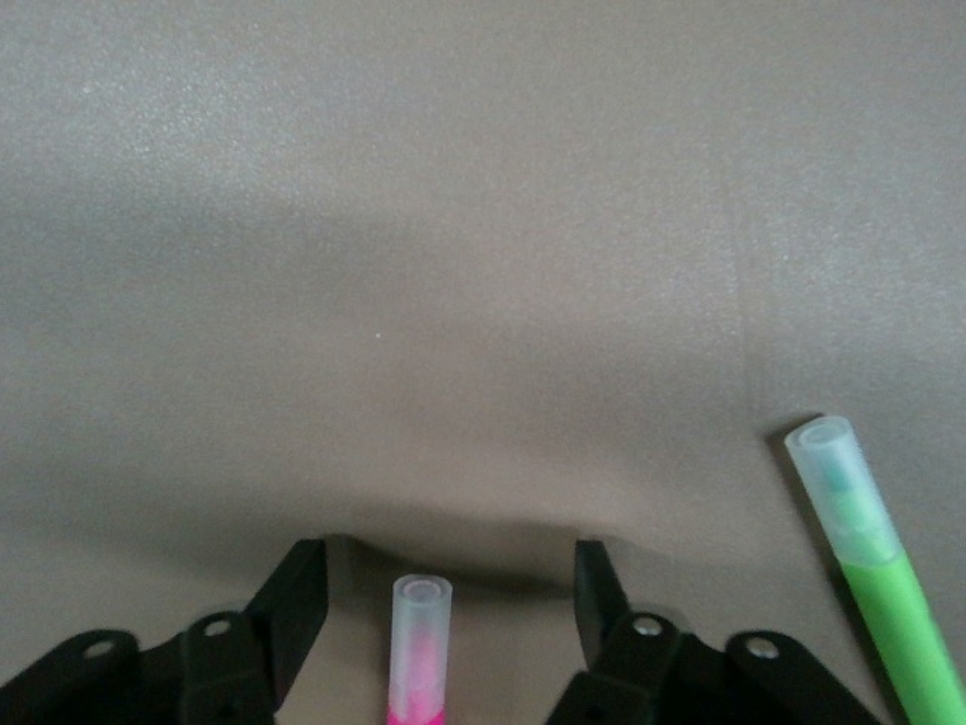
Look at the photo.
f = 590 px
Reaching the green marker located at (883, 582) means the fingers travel 4.4 in right, 0.4 in up and 0.6 in back.
